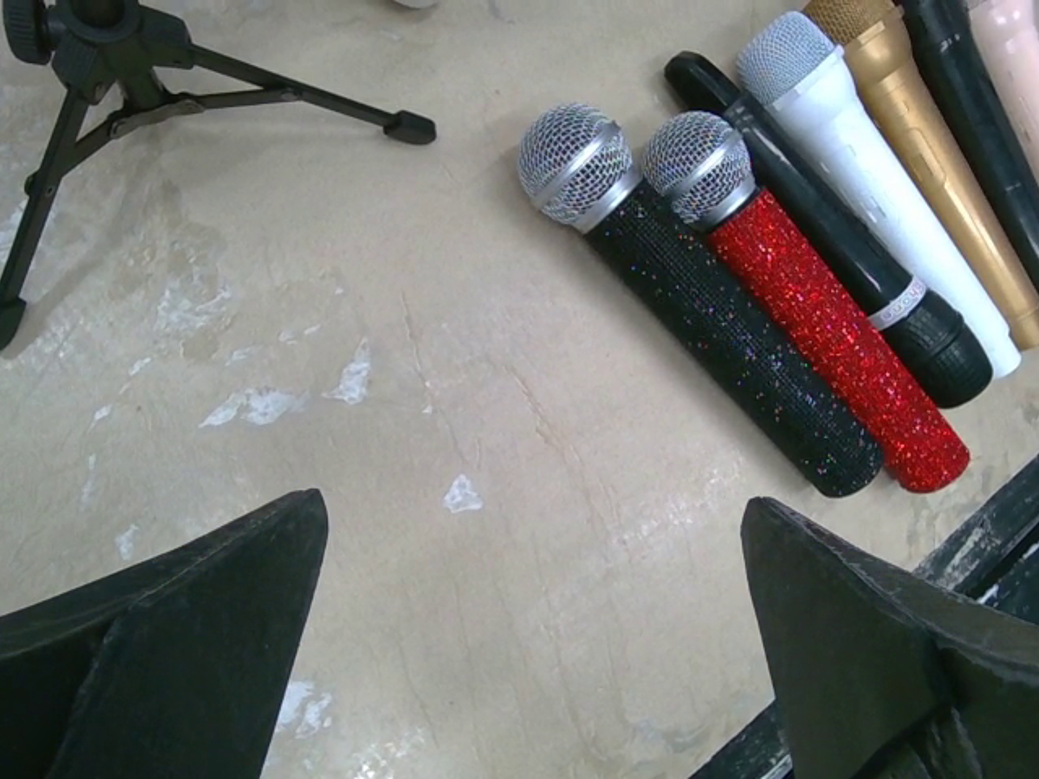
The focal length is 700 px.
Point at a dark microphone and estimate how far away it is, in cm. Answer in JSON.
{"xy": [585, 185], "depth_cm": 29.8}
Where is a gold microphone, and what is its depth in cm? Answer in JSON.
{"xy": [890, 106], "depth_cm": 37.4}
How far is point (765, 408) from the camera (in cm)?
33.7
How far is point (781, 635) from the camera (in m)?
0.12
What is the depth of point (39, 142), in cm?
27.3
